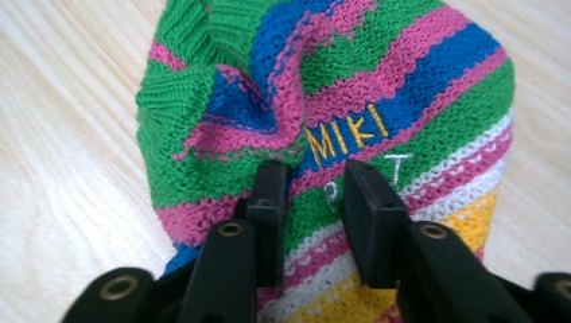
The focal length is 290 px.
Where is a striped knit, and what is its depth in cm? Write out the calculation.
Pixel: (377, 81)
Opposite edges: (146, 161), (504, 161)
Span in the image = 504 - 146 = 358 px
Actual span ~ 11.0 cm
Depth = focal length * actual span / span in the image = 290 * 11.0 / 358 = 8.9 cm
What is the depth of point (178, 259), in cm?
8.8
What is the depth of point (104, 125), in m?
0.13
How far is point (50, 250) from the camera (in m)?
0.12
